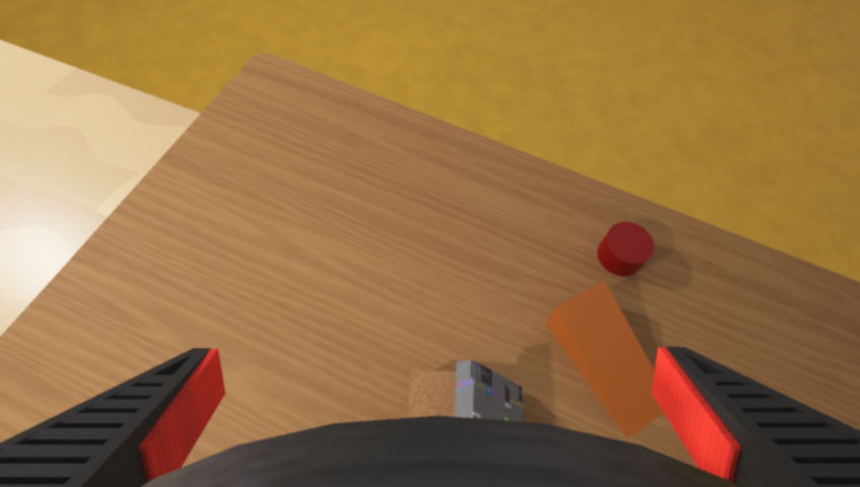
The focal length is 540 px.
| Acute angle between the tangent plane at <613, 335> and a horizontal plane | 18 degrees |
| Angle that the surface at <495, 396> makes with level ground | 53 degrees |
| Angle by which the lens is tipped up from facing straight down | 29 degrees |
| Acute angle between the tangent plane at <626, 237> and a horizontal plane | 0 degrees |
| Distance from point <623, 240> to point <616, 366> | 10.8 cm |
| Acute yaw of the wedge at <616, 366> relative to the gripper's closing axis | 59 degrees |
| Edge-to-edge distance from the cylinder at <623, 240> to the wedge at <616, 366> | 3.1 cm |
